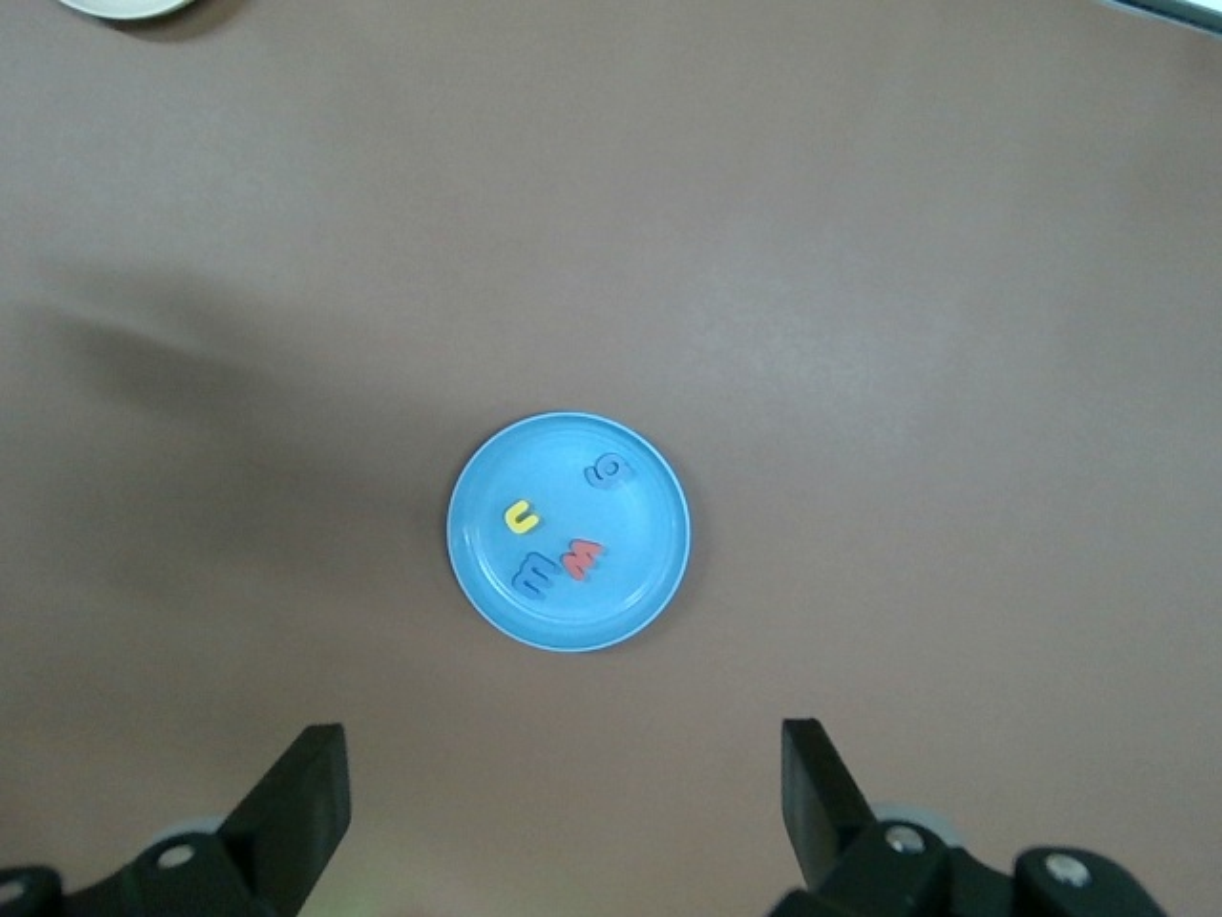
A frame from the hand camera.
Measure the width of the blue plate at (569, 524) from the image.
19.8 centimetres
